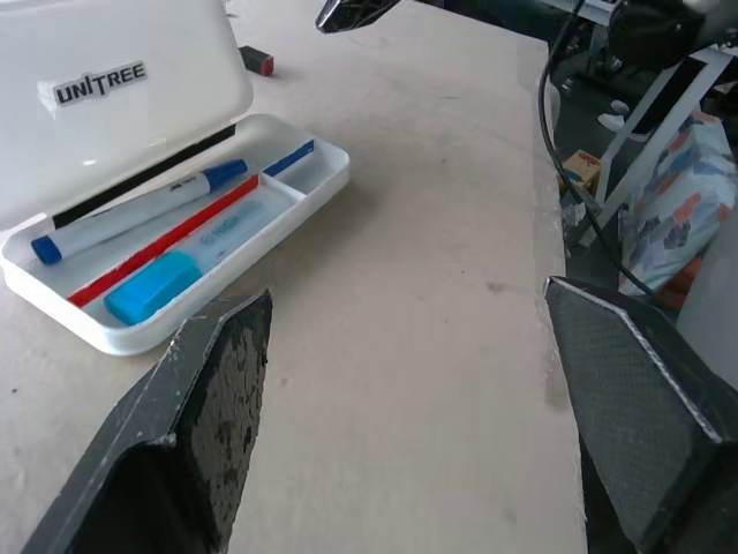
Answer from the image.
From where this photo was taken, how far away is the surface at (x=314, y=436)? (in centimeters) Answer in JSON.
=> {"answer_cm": 18.5}
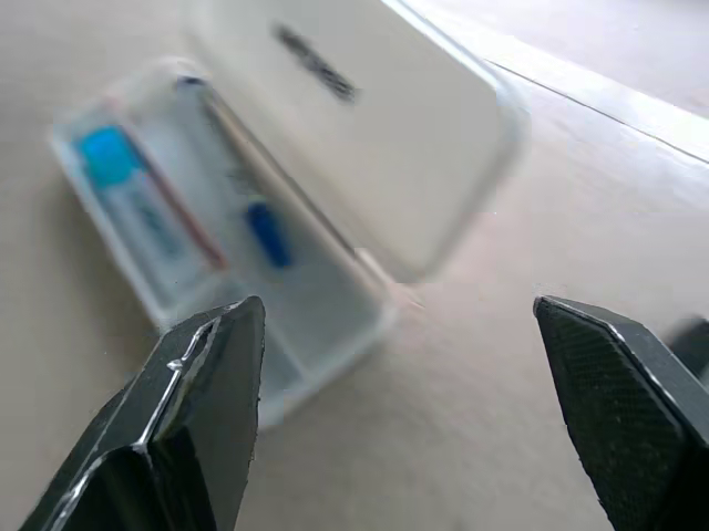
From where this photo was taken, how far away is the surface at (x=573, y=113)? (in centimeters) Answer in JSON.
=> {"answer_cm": 22.3}
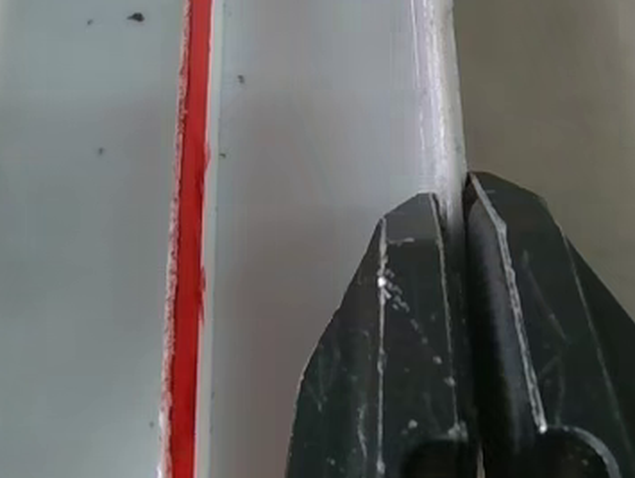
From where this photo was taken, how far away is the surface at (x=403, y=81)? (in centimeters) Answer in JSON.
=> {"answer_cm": 11.7}
